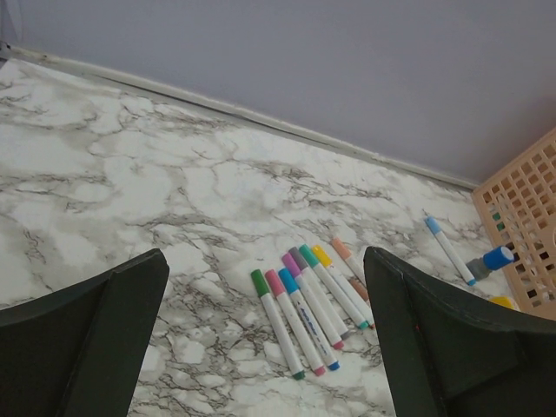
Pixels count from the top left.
Estimate the distance from the camera to the spot at pixel <164, 145>. Answer: 452 millimeters
Please tell me whether the spot at pixel <466, 230> or the spot at pixel <411, 293> is farther from the camera. Answer: the spot at pixel <466, 230>
Please verify whether the lens is less than 500 millimeters from the spot at pixel <261, 263>. Reply YES or NO. Answer: YES
What depth does the camera see the spot at pixel <440, 16> at? Answer: 445 millimeters
